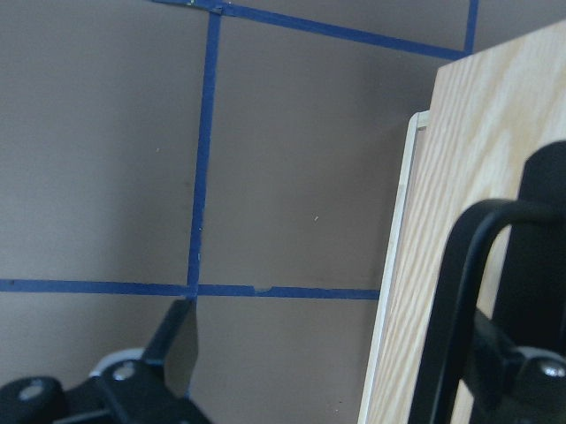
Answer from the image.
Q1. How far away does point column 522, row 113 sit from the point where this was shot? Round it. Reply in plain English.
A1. Somewhere near 21 cm.

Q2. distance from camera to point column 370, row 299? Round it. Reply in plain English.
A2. The depth is 40 cm.

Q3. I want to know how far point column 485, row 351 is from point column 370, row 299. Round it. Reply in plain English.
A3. That's roughly 29 cm.

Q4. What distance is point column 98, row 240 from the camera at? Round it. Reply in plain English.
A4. Point column 98, row 240 sits about 34 cm away.

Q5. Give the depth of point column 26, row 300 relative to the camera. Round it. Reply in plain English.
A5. 33 cm or so.

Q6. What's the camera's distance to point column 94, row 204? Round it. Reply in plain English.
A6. It's about 33 cm away.

